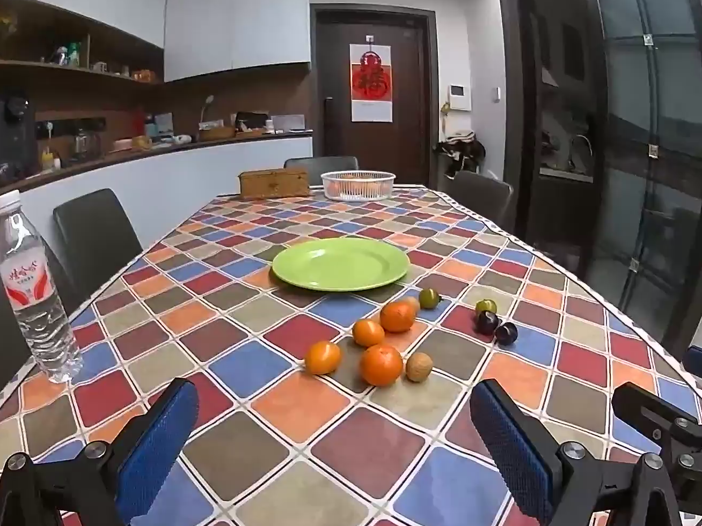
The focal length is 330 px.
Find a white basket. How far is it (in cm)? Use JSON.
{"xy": [357, 184], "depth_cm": 102.5}
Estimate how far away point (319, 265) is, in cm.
55.2
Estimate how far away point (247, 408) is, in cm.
27.4
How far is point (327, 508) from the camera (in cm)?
18.6
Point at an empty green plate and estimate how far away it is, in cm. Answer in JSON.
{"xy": [341, 263], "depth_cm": 55.6}
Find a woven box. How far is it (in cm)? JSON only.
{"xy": [274, 183], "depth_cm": 112.6}
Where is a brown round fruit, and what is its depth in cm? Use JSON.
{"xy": [417, 367], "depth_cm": 29.3}
